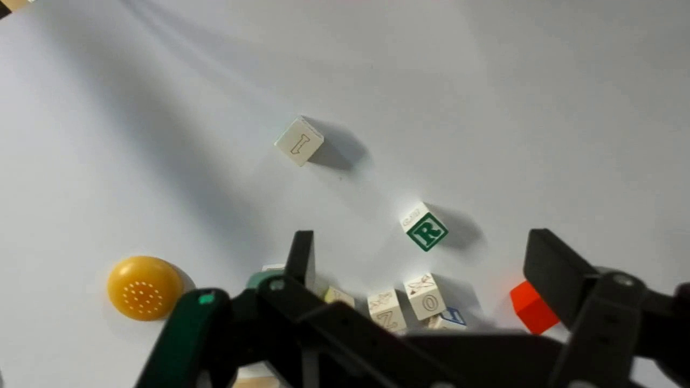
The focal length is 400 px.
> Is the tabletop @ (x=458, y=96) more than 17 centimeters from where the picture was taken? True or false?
True
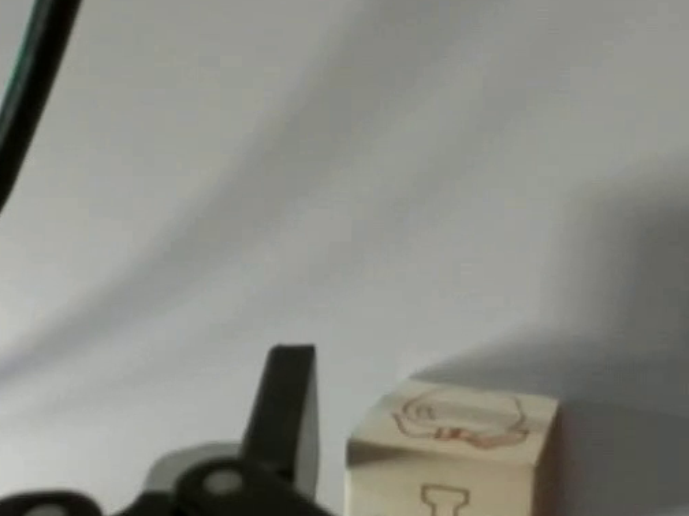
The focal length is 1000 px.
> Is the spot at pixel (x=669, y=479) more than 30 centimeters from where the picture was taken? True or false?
False
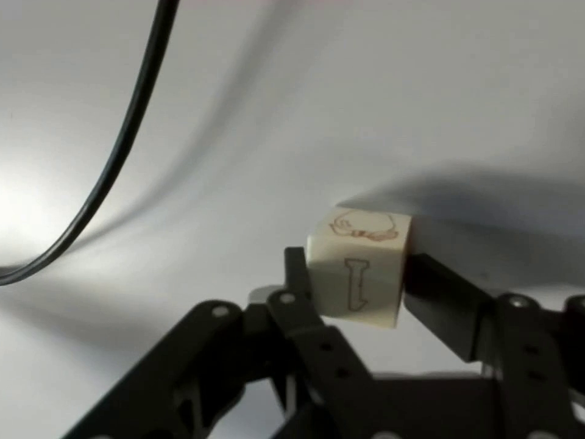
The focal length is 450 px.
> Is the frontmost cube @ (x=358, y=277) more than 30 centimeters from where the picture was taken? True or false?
False
